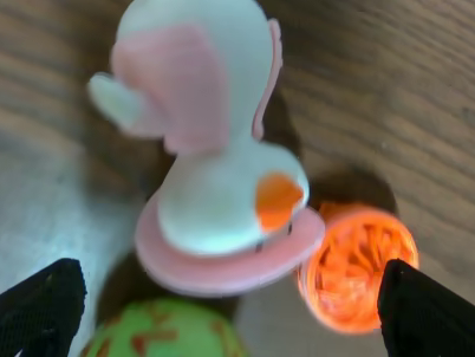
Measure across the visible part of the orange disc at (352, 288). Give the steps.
Physical size ~ 5.3 cm
Edge pixels: (339, 333), (377, 208)
Apparent size = sqrt((377 - 339)**2 + (333 - 208)**2) = 131 px
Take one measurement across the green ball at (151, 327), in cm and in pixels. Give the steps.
Physical size ~ 5.0 cm
Edge pixels: (98, 327), (233, 327)
Apparent size = 233 - 98 = 135 px
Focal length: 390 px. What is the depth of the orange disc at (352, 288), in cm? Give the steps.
Distance from the camera = focal length * physical size / apparent size = 390 * 5.3 / 131 = 15.8 cm
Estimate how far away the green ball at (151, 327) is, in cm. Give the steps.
Distance from the camera = focal length * physical size / apparent size = 390 * 5.0 / 135 = 14.4 cm
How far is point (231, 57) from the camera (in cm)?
10.9
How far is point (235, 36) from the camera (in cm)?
10.9
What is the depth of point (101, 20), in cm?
14.7
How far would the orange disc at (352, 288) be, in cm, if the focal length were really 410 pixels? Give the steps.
Distance from the camera = focal length * physical size / apparent size = 410 * 5.3 / 131 = 16.6 cm
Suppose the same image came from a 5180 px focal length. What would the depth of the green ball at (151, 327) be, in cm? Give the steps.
Distance from the camera = focal length * physical size / apparent size = 5180 * 5.0 / 135 = 191.9 cm
